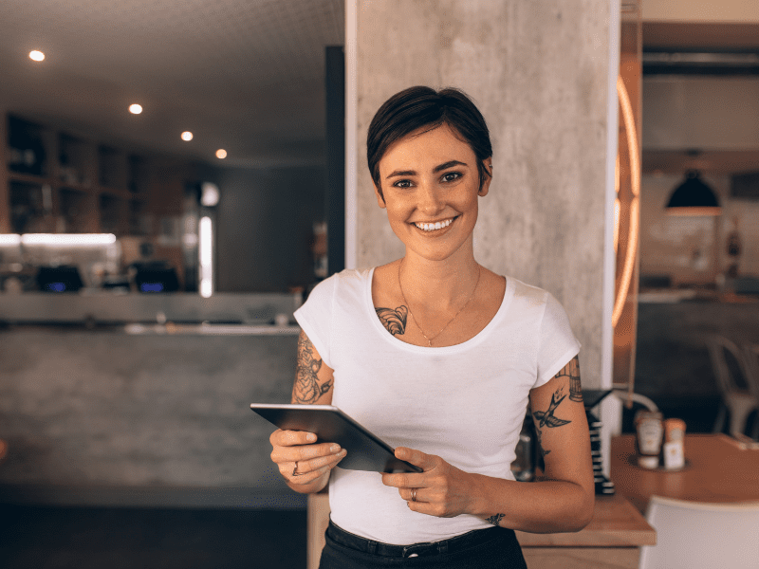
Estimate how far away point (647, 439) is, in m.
1.872
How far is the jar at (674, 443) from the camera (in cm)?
187.2
